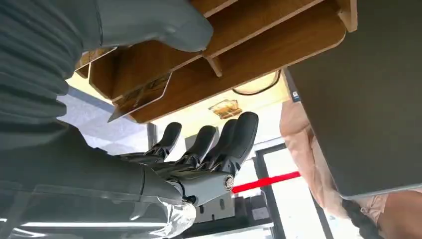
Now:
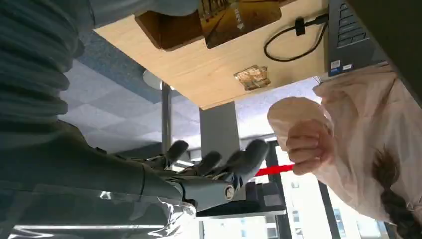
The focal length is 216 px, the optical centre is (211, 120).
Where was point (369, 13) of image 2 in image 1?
[297, 79]
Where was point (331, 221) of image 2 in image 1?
[323, 224]
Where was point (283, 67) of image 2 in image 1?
[251, 99]
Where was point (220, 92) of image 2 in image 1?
[198, 123]
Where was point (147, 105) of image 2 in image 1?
[133, 127]
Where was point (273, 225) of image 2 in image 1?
[269, 234]
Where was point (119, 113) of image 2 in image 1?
[105, 137]
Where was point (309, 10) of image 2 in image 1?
hidden
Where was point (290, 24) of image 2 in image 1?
hidden
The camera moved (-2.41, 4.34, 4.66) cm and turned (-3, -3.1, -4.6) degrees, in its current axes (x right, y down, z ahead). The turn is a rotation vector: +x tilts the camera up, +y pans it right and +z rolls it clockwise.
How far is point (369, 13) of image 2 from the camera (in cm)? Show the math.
Match in image 1: (297, 79)
Lens distortion: small
Without the rotation = (297, 79) rotated by (3, 3.1, 4.6) degrees = (315, 74)
Shift in y = 74 - 13 = 61 px
Pixels from centre = 74 - 120 = -46 px
Depth = (focal length * move down - pixels from centre * move ahead) / shift = (216 * 4.34 - (-46) * 4.66) / 61 = (937.44 - (-214.36)) / 61 = 1151.8 / 61 = 18.9 cm
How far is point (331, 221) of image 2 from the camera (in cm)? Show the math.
Match in image 1: (323, 224)
Lens distortion: small
Without the rotation = (323, 224) rotated by (3, 3.1, 4.6) degrees = (327, 222)
Shift in x = 327 - 331 = -4 px, too small to triangulate
Depth by eye ≈ 278.6 cm
